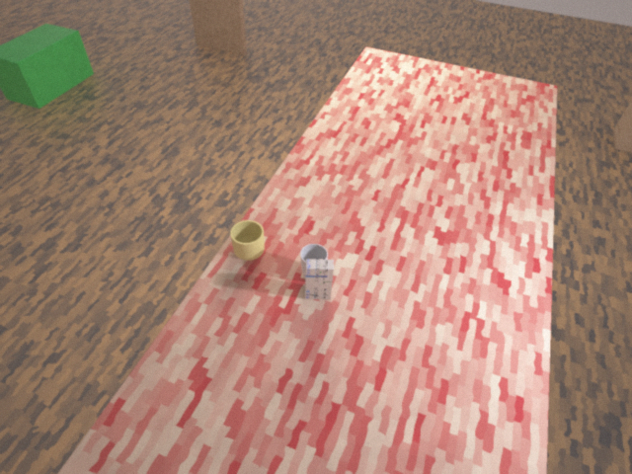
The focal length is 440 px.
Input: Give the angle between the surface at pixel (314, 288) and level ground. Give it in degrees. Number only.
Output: 90
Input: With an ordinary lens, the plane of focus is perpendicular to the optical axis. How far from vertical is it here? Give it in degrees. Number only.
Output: 48
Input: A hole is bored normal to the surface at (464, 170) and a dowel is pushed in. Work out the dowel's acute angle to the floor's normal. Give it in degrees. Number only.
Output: 0
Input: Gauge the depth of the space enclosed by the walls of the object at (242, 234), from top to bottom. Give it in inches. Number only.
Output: 1.5
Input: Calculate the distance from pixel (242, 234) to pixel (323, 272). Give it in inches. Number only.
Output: 8.4
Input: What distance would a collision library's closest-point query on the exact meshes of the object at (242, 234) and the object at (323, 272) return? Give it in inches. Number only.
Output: 4.5
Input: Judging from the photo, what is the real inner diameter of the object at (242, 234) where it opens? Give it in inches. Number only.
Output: 2.2
